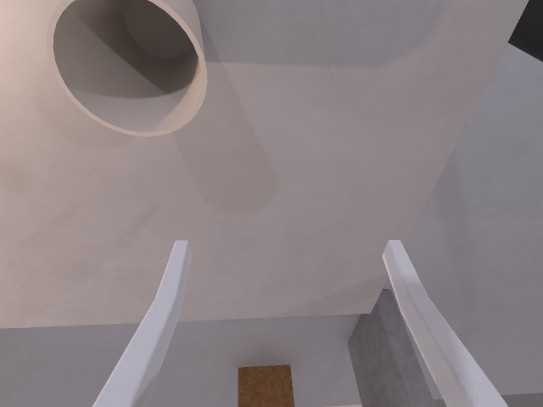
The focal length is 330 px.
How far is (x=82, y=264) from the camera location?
1.454 feet

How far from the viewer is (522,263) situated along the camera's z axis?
86.34 inches

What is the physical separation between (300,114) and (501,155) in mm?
1633

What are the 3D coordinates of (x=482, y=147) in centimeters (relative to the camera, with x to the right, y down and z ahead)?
(96.4, -25.8, 151.1)

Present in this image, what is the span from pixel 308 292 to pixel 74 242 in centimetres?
34.2

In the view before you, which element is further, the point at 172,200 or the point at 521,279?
the point at 521,279

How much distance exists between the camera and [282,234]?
0.43 metres

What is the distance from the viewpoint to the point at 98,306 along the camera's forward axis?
1.694 ft

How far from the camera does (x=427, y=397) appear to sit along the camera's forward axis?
70.80 inches

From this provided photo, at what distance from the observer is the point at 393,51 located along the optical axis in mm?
280

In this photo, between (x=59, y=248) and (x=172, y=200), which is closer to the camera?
(x=172, y=200)

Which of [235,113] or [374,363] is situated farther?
[374,363]

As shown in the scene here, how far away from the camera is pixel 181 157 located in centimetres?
33.8

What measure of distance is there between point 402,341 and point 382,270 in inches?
71.07

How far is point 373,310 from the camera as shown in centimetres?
226.3

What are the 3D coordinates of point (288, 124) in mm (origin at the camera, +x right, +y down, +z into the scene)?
(16, -77, 321)

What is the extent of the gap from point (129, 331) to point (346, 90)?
2644 mm
